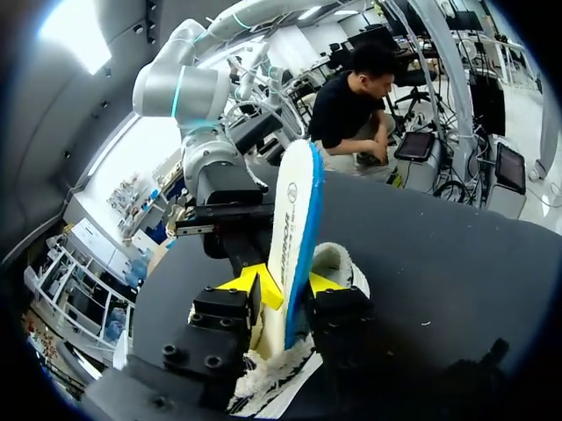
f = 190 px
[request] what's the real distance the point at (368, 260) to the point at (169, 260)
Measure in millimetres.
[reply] 558 mm
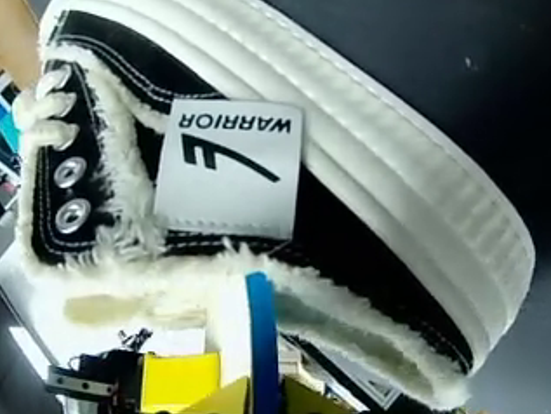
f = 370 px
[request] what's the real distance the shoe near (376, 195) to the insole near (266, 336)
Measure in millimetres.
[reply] 44 mm
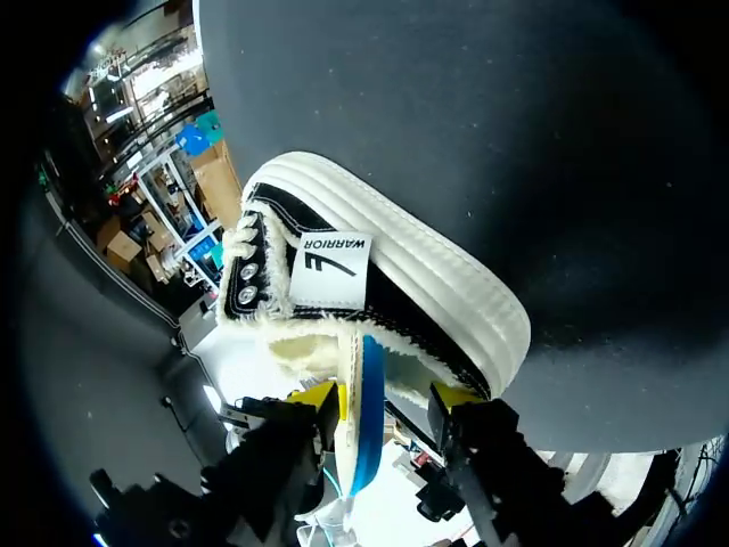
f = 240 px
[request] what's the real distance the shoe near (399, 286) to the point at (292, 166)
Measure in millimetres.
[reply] 112 mm
